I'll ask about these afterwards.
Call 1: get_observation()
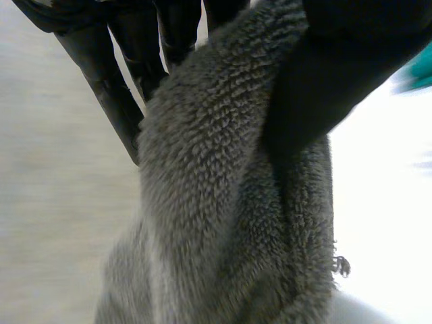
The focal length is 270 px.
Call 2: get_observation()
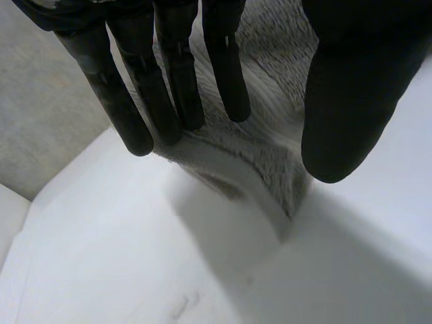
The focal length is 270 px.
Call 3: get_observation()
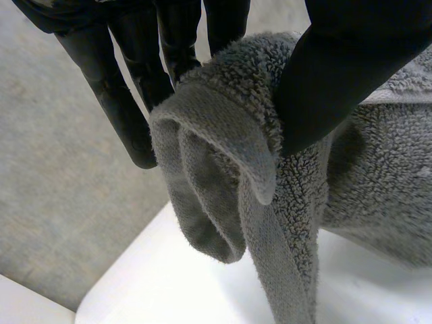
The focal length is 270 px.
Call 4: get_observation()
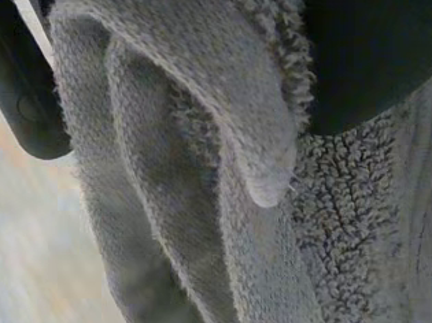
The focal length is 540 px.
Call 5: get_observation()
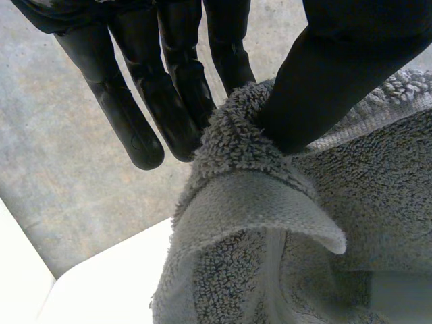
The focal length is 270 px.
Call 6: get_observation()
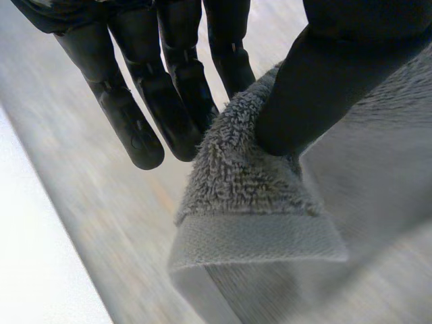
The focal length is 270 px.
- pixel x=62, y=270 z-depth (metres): 0.56
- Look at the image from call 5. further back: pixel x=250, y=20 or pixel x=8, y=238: pixel x=250, y=20
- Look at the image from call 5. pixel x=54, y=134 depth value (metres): 0.60
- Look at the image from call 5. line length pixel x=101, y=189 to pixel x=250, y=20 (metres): 0.57
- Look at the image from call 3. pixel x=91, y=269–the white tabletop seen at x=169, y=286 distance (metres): 0.32
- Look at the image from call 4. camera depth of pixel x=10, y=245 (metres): 0.56
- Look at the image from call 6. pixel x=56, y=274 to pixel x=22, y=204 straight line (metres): 0.18
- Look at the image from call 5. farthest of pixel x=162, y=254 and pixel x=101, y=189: pixel x=101, y=189
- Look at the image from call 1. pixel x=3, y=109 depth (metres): 0.55
